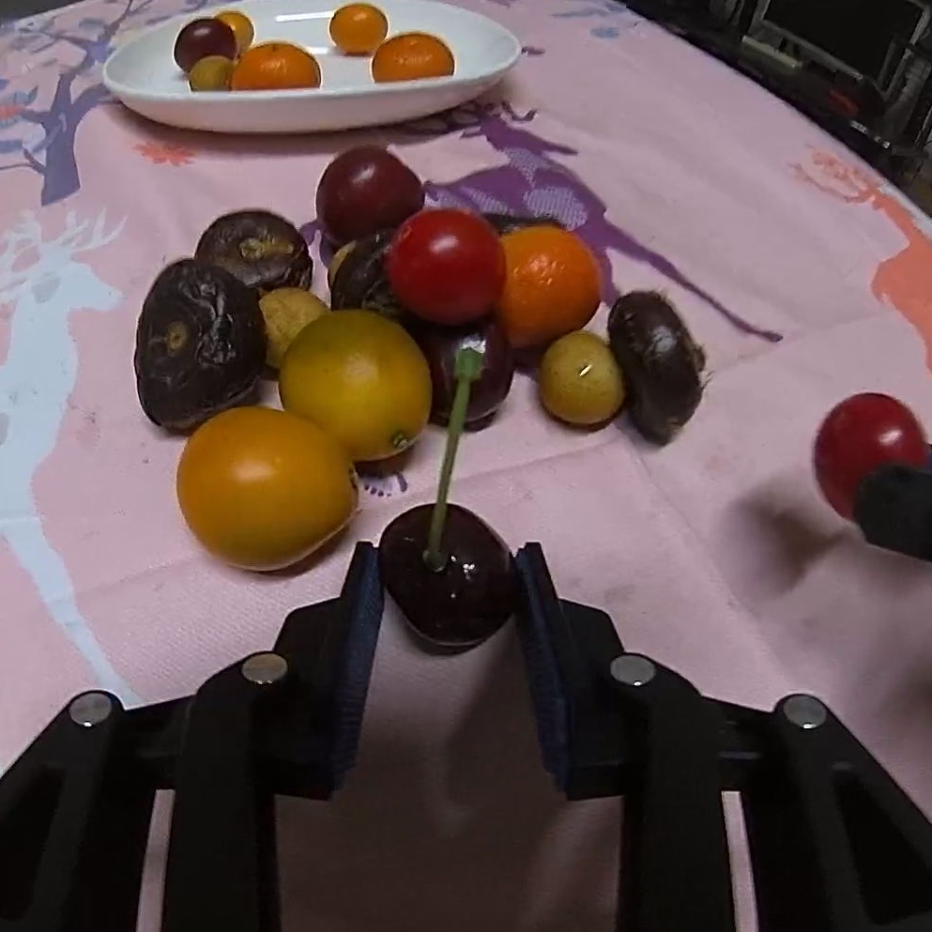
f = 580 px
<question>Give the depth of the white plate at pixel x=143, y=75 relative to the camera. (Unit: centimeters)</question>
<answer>Approximately 28.0 cm.</answer>
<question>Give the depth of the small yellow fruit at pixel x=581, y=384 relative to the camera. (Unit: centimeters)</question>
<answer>Approximately 15.6 cm.</answer>
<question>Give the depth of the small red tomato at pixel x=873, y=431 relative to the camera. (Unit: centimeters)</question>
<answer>Approximately 10.0 cm.</answer>
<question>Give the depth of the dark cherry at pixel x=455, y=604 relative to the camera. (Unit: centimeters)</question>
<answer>Approximately 10.8 cm.</answer>
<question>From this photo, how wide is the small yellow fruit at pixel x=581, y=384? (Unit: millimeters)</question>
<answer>24 mm</answer>
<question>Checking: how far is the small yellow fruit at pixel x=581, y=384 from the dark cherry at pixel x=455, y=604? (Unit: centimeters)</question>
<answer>Approximately 7.5 cm.</answer>
